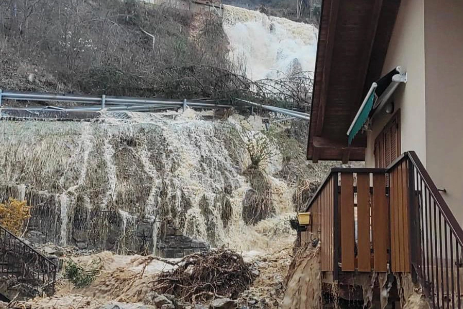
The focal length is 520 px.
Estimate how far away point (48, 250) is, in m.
14.641
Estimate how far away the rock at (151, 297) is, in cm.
1025.0
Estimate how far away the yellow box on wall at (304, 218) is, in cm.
892.2
